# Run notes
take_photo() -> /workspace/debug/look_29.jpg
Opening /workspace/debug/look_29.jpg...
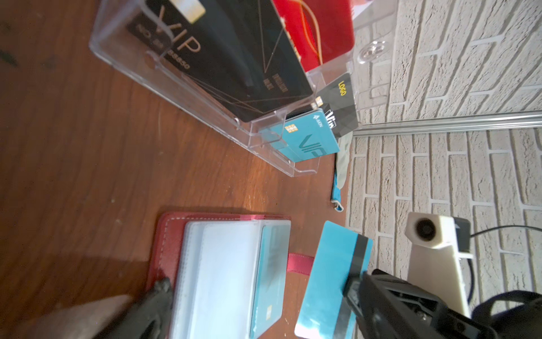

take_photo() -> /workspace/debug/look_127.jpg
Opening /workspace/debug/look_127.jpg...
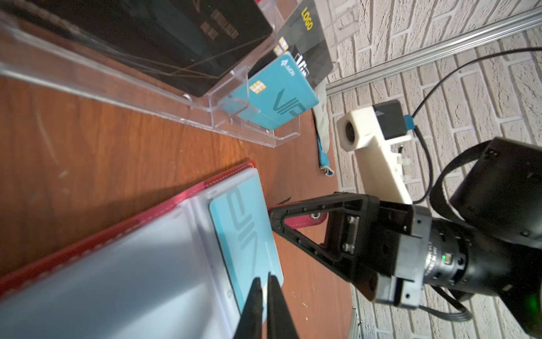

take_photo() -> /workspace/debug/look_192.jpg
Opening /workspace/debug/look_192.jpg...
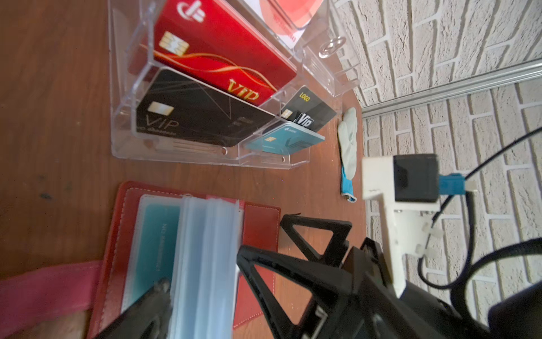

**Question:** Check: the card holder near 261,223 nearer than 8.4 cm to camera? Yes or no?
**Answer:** no

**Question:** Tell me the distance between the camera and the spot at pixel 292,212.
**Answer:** 26.4 cm

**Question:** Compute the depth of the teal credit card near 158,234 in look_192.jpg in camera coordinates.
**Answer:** 12.3 cm

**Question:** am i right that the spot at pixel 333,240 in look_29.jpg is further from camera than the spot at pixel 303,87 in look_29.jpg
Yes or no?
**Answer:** yes

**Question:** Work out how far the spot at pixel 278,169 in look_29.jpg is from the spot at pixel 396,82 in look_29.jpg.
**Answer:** 55.5 cm

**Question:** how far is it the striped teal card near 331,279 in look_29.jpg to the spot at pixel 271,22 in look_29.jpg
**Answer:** 17.5 cm

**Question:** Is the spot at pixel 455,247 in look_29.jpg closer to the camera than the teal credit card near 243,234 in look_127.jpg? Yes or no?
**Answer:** no

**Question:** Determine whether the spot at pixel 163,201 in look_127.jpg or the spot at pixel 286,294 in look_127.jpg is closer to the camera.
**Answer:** the spot at pixel 163,201 in look_127.jpg

